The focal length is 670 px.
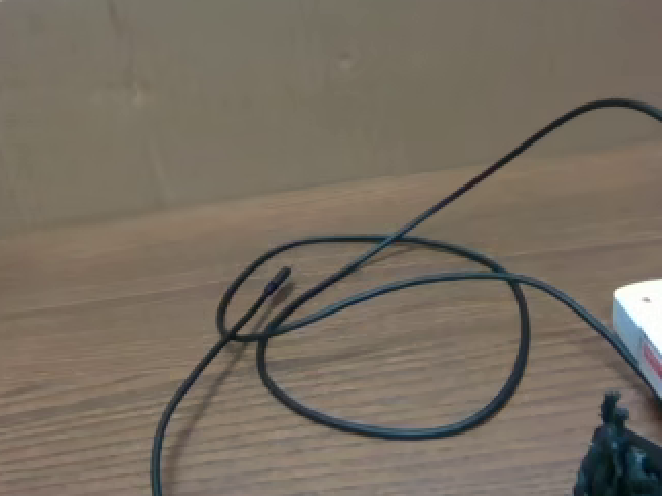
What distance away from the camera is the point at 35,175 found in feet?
2.066

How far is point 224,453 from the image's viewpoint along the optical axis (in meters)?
0.350

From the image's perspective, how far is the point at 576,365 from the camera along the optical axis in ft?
1.228

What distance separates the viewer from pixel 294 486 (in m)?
0.326

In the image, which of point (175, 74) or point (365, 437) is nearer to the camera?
point (365, 437)

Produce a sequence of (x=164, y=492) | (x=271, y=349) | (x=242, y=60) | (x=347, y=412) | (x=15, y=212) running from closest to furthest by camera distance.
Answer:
(x=164, y=492), (x=347, y=412), (x=271, y=349), (x=242, y=60), (x=15, y=212)

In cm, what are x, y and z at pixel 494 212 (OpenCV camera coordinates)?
(12.7, -2.9, 53.6)

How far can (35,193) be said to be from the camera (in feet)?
2.096

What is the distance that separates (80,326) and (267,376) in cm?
16.6

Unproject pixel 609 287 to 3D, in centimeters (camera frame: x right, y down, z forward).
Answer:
(17.0, 2.4, 43.0)

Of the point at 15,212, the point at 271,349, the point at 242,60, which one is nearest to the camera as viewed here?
the point at 271,349

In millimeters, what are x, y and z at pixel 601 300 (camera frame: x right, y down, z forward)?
(161, 31, 421)

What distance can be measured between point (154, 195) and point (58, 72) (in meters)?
0.147

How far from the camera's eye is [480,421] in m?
0.347

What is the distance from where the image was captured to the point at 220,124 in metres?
0.612

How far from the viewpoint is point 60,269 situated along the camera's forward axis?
0.560 m

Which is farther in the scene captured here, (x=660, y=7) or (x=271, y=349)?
(x=660, y=7)

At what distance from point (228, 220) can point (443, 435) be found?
31.8cm

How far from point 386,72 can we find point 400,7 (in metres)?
0.057

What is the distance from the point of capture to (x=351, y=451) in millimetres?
341

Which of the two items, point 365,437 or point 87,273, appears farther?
point 87,273

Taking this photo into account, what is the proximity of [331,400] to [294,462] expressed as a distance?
0.151 feet

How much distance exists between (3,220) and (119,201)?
127 millimetres
